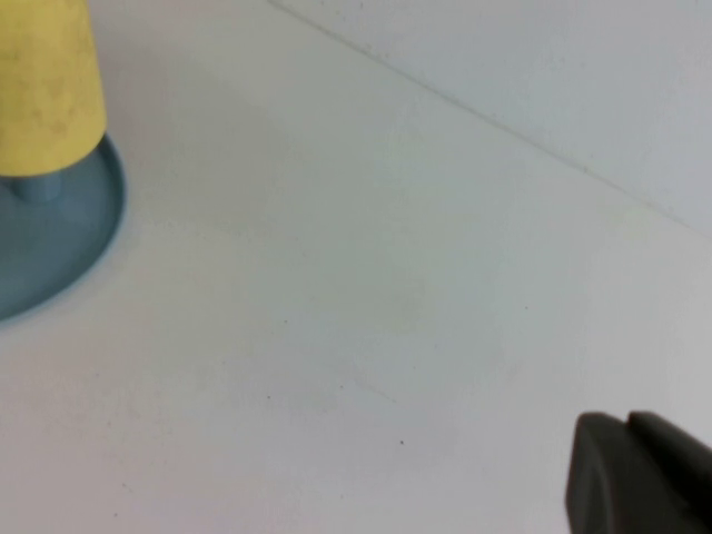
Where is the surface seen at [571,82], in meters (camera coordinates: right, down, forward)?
(0.159, -0.145, 0.497)

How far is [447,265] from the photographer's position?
0.429 meters

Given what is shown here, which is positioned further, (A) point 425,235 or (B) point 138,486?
(A) point 425,235

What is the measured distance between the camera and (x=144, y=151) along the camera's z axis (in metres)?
0.405

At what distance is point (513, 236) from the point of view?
46.4cm

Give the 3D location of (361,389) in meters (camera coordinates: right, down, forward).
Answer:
(0.004, 0.057, 0.356)

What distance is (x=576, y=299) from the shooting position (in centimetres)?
44.7

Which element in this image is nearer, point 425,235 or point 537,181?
point 425,235

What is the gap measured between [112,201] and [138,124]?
6.7 centimetres

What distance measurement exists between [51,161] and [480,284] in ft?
0.834

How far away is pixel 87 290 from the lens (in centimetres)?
34.0

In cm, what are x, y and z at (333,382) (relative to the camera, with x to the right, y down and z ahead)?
(-1.1, 5.3, 35.4)

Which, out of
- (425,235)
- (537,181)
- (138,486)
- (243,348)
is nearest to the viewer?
(138,486)

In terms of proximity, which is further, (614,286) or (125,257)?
(614,286)

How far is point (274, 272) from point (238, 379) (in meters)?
0.072

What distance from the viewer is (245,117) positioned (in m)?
0.449

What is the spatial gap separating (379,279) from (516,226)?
0.125m

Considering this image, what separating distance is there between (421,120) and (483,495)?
0.284 m

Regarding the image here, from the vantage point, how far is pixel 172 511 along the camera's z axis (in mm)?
293

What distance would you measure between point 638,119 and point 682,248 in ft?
0.341

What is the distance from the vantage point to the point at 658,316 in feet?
1.519

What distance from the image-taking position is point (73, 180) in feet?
1.227

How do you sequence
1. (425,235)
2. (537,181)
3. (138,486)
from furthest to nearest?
(537,181)
(425,235)
(138,486)
